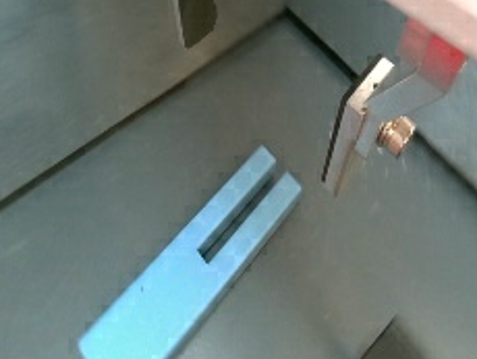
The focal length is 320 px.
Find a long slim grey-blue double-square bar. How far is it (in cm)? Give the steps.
Location: (142, 330)
Endpoints: (158, 255), (214, 303)
Apparent span = √((214 - 158)² + (303 - 255)²) = 74 px
Actual span ≈ 4.2 cm
Depth = focal length × actual span / apparent span = 320 × 4.2 / 74 = 18.2 cm
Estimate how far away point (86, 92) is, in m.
0.242
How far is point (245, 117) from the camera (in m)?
0.272
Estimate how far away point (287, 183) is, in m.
0.227
